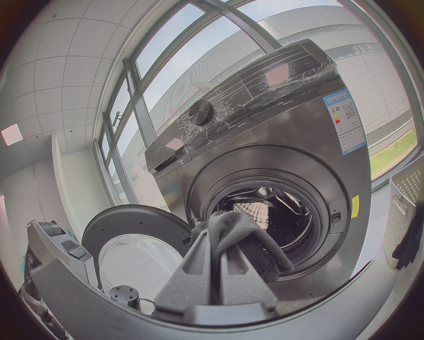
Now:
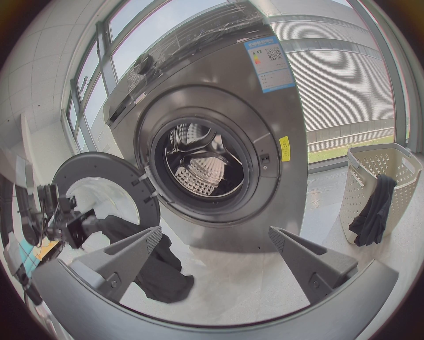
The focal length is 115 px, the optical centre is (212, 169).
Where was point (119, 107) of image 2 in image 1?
[168, 158]
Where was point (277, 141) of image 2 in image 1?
[349, 200]
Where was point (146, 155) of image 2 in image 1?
[200, 211]
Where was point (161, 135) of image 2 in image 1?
[224, 195]
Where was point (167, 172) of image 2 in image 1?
hidden
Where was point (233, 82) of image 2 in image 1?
[315, 143]
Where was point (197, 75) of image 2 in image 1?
[274, 134]
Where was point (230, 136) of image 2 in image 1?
[307, 199]
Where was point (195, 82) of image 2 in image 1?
[272, 142]
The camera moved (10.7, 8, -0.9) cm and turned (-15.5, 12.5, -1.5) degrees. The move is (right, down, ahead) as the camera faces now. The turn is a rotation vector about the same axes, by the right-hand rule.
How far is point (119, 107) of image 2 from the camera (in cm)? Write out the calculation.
Same point in image 1: (168, 158)
Lens distortion: too large to triangulate
Estimated depth ≈ 27.5 cm
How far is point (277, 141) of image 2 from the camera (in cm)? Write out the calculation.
Same point in image 1: (349, 200)
Lens distortion: too large to triangulate
Estimated depth ≈ 21.5 cm
